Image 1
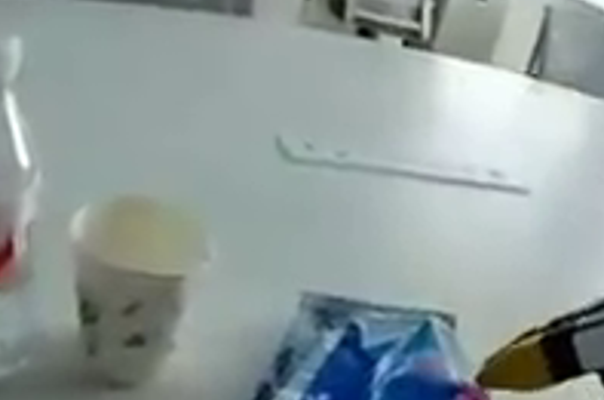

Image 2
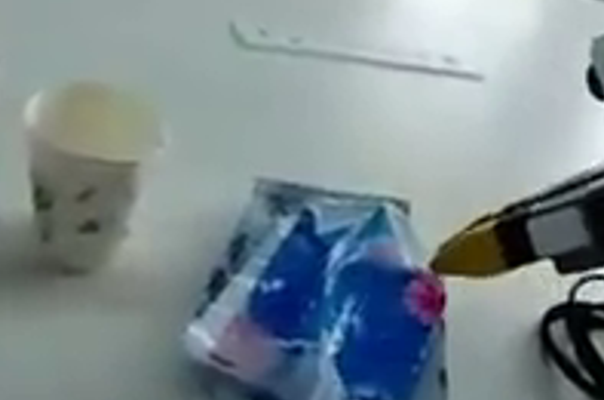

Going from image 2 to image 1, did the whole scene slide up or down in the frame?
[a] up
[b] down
b
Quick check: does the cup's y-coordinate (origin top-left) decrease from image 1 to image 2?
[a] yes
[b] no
a
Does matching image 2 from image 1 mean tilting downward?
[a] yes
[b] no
a
